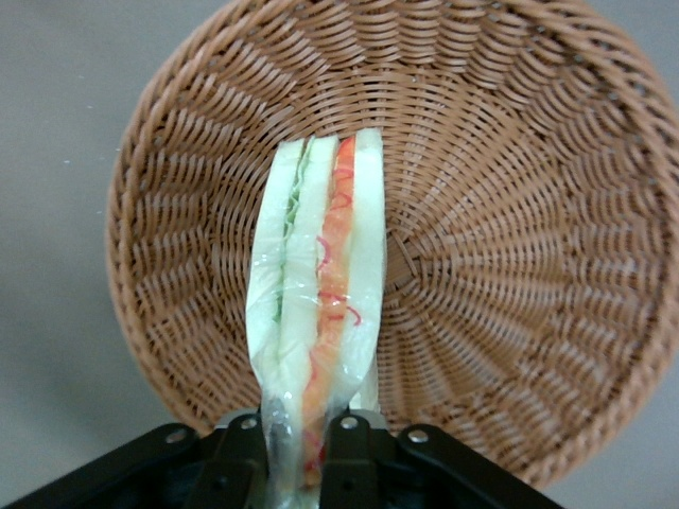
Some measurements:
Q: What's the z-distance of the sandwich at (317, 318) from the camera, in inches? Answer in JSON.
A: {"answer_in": 5.4}
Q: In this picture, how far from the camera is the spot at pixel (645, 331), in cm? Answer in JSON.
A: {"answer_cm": 20.0}
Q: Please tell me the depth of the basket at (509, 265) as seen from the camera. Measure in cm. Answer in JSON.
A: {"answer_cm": 23.4}
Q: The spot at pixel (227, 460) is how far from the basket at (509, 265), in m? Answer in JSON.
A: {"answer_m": 0.190}
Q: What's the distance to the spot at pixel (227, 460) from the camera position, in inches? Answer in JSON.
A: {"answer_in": 3.7}
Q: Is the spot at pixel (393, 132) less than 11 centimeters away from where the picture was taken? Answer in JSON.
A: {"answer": false}
